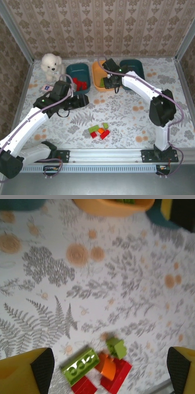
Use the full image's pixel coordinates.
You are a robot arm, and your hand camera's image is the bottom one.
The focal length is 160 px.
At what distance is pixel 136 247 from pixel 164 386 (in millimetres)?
355

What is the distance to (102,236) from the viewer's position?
1.027ft

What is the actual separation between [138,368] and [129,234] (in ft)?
1.00

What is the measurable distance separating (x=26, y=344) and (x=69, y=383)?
9.4cm

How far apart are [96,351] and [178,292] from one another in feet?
0.94

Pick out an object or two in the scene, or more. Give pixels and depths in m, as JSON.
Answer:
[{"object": "loose legos", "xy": [110, 377], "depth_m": 0.278}]

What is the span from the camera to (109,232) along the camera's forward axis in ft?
1.05

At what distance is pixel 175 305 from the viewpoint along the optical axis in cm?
42.0

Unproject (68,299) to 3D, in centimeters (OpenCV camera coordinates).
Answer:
(-5.1, 0.5, 27.7)

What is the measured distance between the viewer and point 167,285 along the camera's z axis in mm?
407

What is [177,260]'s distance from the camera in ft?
1.41

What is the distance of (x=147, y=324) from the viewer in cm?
36.8

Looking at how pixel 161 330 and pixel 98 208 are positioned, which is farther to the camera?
pixel 161 330

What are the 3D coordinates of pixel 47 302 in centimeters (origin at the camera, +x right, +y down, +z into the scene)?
(-8.1, 1.0, 26.1)

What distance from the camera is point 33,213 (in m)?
0.26

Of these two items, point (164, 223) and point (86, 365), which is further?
point (164, 223)

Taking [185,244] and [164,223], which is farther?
[185,244]

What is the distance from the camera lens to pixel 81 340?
287 mm
